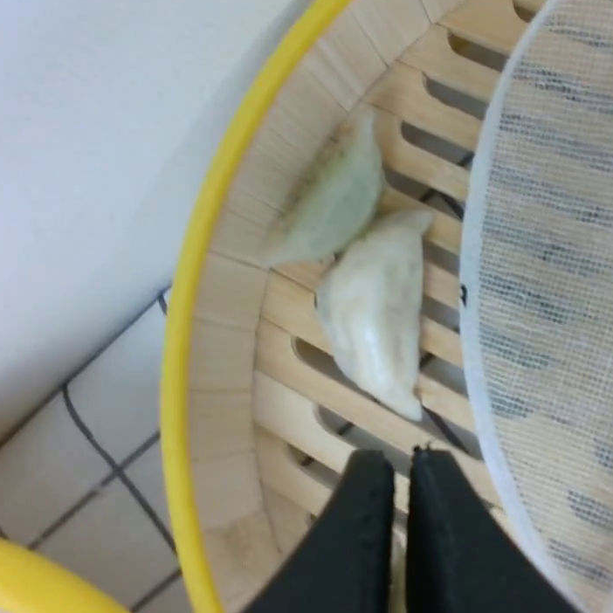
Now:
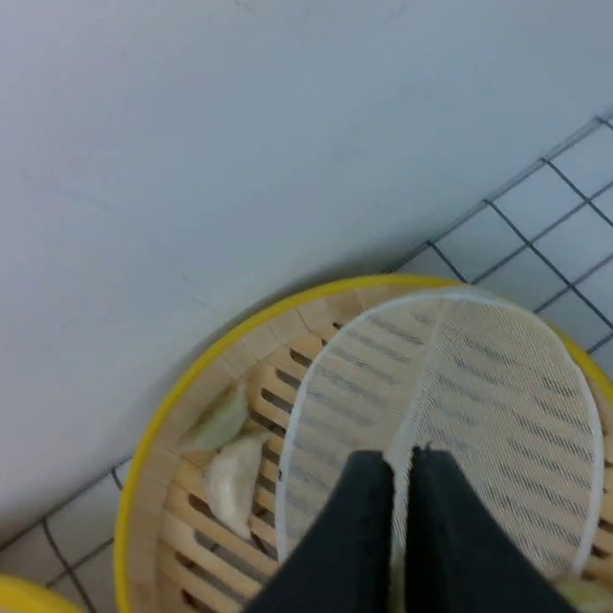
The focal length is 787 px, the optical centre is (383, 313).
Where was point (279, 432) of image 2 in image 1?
[449, 208]
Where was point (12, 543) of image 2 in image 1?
[21, 430]
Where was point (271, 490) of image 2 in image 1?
[450, 324]
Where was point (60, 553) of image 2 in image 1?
[98, 443]
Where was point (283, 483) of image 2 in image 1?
[472, 310]
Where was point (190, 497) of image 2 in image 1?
[299, 345]
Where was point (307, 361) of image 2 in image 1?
[492, 54]
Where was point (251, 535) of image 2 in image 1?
[423, 412]
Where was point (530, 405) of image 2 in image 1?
out of view
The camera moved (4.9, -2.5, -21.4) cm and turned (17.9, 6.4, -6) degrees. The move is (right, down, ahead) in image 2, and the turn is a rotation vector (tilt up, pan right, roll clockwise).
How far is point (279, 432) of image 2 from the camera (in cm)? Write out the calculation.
Same point in image 1: (449, 208)
Lens distortion: small
With the camera's turn undone = (449, 208) rotated by (-17.9, -6.4, 6) degrees = (358, 459)
Parallax in x = 358 - 279 = 79 px
Pixels from centre = 358 - 383 = -25 px
Depth = (focal length * move right - pixels from centre * move ahead) / parallax = (787 * 4.9 - (-25) * (-21.4)) / 79 = (3856.3 - 535) / 79 = 3321.3 / 79 = 42.0 cm
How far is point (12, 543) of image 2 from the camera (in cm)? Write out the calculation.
Same point in image 1: (21, 430)
Lens distortion: small
With the camera's turn undone = (21, 430) rotated by (-17.9, -6.4, 6) degrees = (-162, 668)
Parallax in x = -162 - 12 = -174 px
Pixels from centre = -162 - 383 = -545 px
Depth = (focal length * move right - pixels from centre * move ahead) / parallax = (787 * 4.9 - (-545) * (-21.4)) / (-174) = (3856.3 - 11663) / (-174) = -7806.7 / (-174) = 44.9 cm
